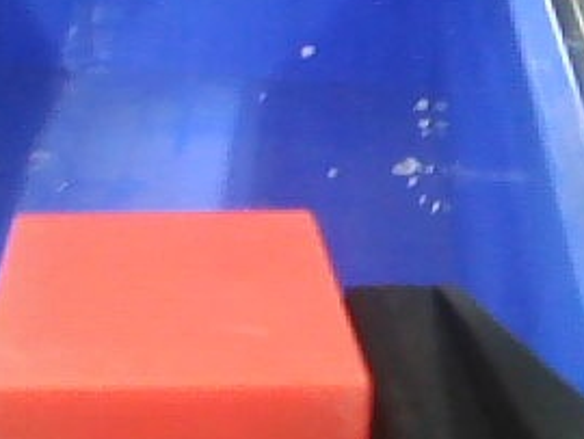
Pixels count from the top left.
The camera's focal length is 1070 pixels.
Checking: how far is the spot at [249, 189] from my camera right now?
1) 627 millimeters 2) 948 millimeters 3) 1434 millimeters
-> 1
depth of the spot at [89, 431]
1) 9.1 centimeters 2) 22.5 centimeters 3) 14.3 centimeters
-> 1
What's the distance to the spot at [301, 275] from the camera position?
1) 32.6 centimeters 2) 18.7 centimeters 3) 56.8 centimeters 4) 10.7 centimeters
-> 4
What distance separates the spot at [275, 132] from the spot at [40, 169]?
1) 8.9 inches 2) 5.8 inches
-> 2
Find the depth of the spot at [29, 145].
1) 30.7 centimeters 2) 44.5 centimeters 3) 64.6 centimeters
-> 3
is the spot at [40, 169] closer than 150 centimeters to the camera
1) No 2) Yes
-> 2
